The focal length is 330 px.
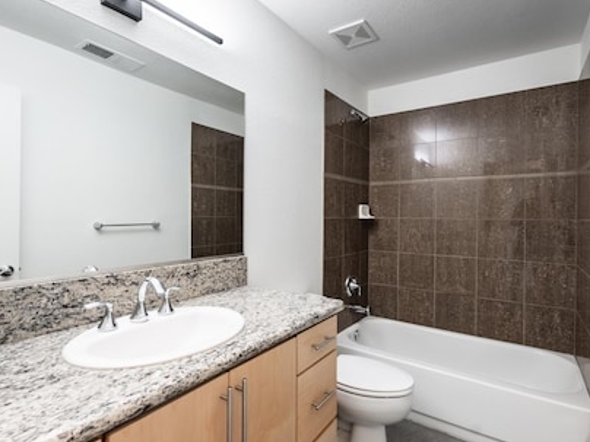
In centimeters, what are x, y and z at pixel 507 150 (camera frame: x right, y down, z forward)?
(148, -49, 226)

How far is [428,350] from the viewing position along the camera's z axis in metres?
2.50

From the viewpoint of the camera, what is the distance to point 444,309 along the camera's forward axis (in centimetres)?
251

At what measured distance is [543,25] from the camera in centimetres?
185

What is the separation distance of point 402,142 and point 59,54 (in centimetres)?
230

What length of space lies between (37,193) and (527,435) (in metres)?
2.35

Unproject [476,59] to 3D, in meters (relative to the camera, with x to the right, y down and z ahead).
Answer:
(1.28, -1.14, 2.27)

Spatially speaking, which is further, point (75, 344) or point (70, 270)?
point (70, 270)

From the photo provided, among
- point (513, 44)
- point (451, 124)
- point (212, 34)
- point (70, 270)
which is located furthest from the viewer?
point (451, 124)

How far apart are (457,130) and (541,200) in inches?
29.3

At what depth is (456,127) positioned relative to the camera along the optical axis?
246 centimetres

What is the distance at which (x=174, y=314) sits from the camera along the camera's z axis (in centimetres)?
118

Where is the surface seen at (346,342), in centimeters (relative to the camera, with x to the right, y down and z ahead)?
(36, 83, 230)

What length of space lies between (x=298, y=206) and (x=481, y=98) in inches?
62.5

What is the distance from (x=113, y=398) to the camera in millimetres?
657

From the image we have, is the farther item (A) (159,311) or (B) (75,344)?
(A) (159,311)

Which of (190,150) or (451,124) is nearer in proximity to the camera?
(190,150)

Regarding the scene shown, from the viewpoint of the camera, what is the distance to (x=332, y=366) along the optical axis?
1.34 m

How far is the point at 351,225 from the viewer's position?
2.64 metres

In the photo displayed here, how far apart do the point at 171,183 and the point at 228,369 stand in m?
0.85

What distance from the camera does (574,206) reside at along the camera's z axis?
2.05 metres

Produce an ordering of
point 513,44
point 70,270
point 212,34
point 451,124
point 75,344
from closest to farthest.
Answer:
point 75,344
point 70,270
point 212,34
point 513,44
point 451,124

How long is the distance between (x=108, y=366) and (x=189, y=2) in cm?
142
